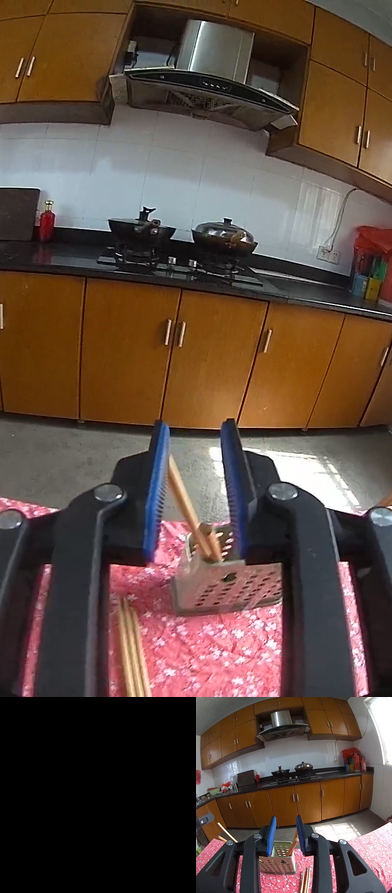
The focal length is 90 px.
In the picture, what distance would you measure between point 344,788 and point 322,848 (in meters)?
1.479

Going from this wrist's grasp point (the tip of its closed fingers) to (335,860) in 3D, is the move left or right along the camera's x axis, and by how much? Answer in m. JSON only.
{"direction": "right", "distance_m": 0.049}

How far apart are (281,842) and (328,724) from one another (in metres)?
1.767

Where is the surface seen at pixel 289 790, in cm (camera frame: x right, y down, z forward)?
(-6.2, -6.3, 131.5)

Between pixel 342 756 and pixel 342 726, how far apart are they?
0.642 metres

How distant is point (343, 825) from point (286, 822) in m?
0.956

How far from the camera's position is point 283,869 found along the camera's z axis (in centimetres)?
23.9

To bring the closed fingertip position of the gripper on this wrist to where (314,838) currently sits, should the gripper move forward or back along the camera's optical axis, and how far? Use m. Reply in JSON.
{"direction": "back", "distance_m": 0.051}

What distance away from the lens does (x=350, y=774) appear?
1252mm

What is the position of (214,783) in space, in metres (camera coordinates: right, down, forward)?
(-2.108, -0.318, 1.803)

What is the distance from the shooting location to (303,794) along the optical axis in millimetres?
1335

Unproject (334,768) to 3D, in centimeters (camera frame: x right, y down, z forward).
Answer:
(84.2, -54.8, 176.1)

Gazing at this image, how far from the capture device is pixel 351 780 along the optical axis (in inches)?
50.30

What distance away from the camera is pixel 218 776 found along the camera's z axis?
1.762m

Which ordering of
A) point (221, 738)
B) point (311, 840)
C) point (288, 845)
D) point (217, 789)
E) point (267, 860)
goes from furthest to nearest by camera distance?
point (217, 789), point (221, 738), point (288, 845), point (267, 860), point (311, 840)

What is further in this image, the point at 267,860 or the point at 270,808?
the point at 270,808

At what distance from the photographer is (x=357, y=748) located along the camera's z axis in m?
1.492

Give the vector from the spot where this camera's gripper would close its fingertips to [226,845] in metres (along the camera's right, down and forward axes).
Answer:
(-0.052, 0.012, -0.068)

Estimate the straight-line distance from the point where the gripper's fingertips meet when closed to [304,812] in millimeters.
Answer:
1331

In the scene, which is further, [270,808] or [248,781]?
[248,781]

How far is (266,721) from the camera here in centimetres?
142.8

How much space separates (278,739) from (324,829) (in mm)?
1821

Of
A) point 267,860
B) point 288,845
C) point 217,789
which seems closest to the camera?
point 267,860

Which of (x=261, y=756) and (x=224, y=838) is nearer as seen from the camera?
(x=224, y=838)

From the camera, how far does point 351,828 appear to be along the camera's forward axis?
118.8 centimetres

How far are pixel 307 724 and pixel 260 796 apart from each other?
1.354 m

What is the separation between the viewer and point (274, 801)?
135.4 cm
